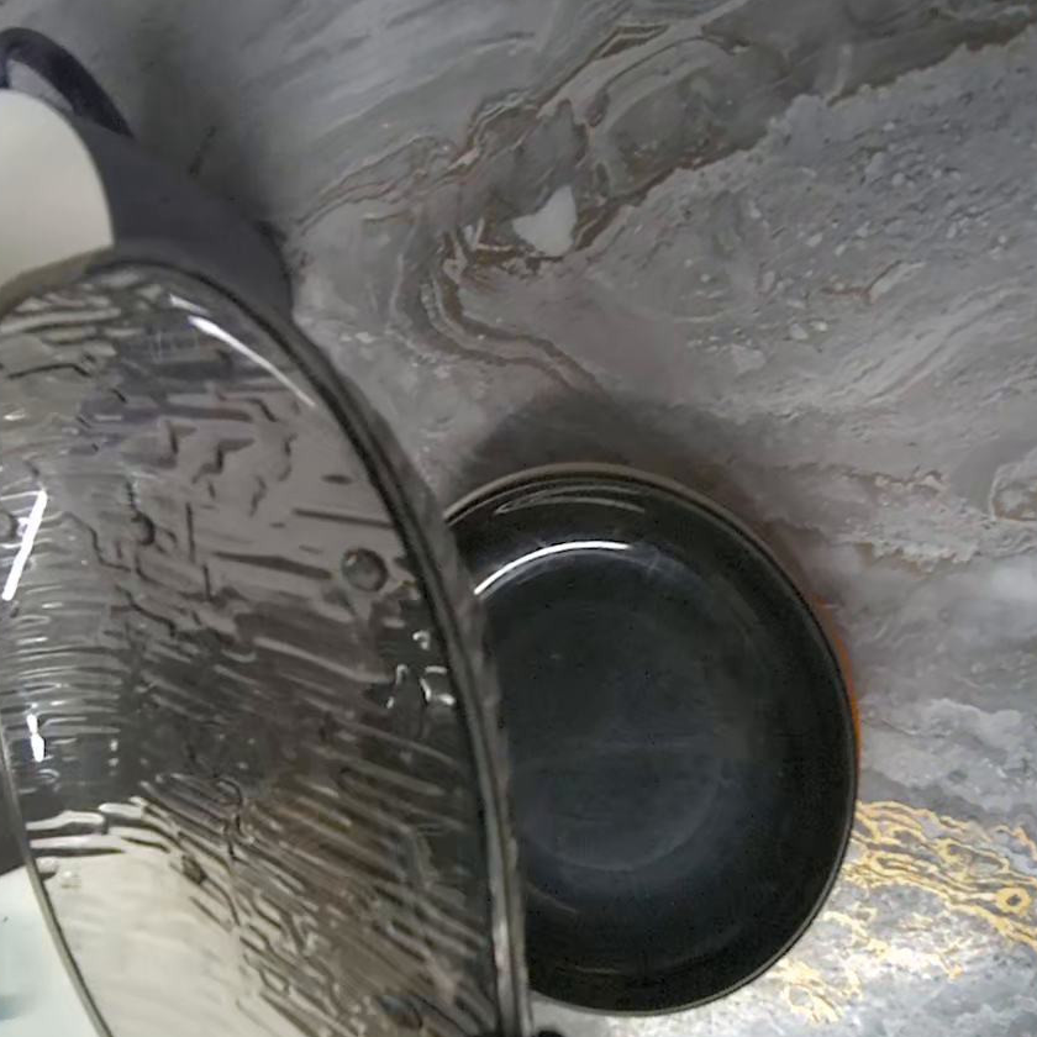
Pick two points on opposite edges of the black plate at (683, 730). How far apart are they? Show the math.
Actual size: about 14.6 cm
Edge pixels: (627, 471), (718, 995)
Size in the image = sqrt((718 - 627)^2 + (995 - 471)^2) = 532 px
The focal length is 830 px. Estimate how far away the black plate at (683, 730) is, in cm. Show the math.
Depth = focal length * actual size / size in the image = 830 * 14.6 / 532 = 22.8 cm
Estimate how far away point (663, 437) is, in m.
0.26
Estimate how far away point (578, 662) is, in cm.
26.3
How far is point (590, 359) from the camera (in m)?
0.27
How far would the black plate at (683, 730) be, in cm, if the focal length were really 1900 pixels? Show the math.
Depth = focal length * actual size / size in the image = 1900 * 14.6 / 532 = 52.1 cm
